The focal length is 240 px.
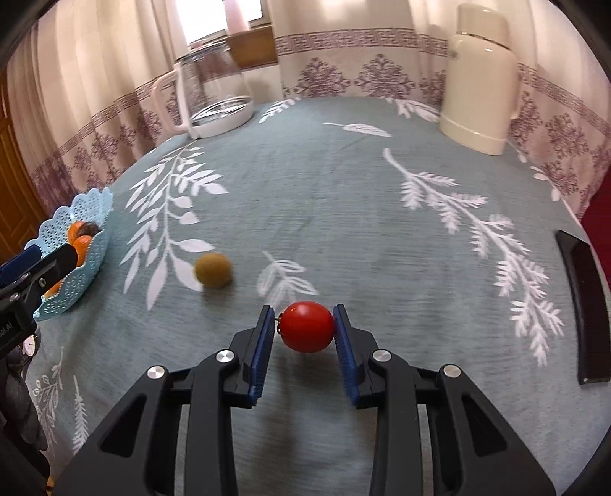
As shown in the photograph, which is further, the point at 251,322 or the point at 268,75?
the point at 268,75

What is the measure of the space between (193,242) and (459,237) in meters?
0.233

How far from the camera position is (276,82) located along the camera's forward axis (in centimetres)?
50.9

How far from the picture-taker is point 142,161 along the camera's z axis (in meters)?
0.373

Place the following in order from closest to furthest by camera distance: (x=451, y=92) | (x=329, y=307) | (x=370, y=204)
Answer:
(x=329, y=307), (x=370, y=204), (x=451, y=92)

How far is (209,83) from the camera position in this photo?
13.78 inches

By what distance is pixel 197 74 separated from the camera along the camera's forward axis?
0.320m

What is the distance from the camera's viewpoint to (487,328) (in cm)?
11.2

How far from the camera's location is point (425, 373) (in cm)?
6.8

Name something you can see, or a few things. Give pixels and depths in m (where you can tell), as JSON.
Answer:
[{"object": "red tomato", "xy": [306, 326], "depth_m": 0.105}, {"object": "black phone", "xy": [582, 301]}, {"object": "brown kiwi", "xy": [213, 269], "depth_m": 0.153}]

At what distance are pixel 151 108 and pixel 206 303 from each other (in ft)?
2.378

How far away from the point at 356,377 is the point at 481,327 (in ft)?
0.352

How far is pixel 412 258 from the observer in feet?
0.517

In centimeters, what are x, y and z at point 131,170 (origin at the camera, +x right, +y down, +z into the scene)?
(-33.8, -16.0, 35.3)

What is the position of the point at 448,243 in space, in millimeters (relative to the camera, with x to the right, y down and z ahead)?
(114, -6, 159)

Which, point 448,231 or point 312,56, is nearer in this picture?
point 448,231

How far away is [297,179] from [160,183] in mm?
216

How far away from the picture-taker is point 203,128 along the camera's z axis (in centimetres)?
38.8
